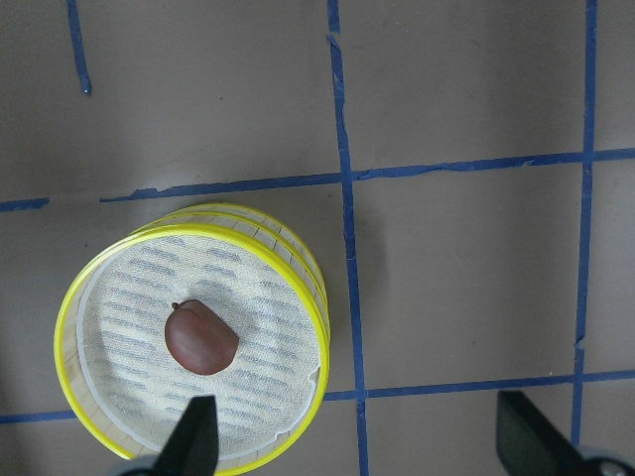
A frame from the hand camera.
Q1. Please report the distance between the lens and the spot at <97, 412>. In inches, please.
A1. Roughly 15.5 inches.

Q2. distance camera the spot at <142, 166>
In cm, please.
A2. The camera is 45.7 centimeters from the spot at <142, 166>.

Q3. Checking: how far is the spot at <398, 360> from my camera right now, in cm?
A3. About 49.7 centimeters from the camera.

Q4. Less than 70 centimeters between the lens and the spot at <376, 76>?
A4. Yes

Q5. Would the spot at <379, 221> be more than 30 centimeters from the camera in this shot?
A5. Yes

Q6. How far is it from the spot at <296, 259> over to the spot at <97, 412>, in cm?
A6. Around 21.5 centimeters.

